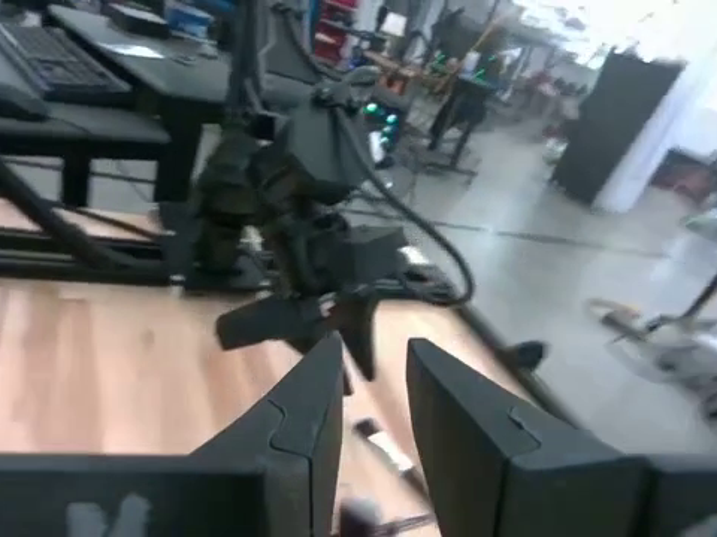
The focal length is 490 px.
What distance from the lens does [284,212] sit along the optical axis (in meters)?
0.358

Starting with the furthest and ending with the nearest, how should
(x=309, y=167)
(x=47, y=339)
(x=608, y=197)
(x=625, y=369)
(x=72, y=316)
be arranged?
(x=608, y=197)
(x=625, y=369)
(x=72, y=316)
(x=47, y=339)
(x=309, y=167)

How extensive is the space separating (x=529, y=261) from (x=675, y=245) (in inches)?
87.50

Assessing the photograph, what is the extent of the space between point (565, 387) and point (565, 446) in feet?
8.304

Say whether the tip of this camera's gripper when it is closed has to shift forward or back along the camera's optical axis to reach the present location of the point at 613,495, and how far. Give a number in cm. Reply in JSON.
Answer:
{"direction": "back", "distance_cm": 6.8}

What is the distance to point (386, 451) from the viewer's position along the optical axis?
455 mm

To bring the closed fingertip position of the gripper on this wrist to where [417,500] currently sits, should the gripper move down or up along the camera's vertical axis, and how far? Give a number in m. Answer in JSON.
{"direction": "down", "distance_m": 0.181}

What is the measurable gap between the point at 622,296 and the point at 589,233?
1.315m

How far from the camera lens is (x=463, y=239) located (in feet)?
11.747

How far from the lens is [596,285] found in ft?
12.009

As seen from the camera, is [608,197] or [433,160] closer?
[433,160]

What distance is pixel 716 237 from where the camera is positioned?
15.627 feet

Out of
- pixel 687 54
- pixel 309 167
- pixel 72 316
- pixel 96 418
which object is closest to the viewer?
pixel 309 167

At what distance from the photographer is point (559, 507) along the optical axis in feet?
0.162

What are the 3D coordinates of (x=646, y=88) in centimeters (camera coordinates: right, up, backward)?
(275.9, 173.3, -482.1)

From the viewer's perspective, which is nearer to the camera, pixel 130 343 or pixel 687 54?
pixel 130 343

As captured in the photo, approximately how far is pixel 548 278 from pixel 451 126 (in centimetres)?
198.0

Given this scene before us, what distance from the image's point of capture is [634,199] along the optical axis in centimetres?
519.5

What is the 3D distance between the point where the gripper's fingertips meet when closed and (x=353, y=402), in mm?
407

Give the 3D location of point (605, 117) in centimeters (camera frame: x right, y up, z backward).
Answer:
(246.0, 151.5, -498.7)

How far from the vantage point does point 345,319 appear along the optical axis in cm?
39.3

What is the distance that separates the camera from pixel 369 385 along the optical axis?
0.529m

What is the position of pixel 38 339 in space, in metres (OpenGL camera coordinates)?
(-0.292, -0.065, -0.423)

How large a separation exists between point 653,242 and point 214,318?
5525 mm

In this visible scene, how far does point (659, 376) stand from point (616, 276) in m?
1.372

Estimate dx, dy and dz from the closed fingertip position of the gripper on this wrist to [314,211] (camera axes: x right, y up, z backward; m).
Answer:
(-0.037, 0.061, -0.246)
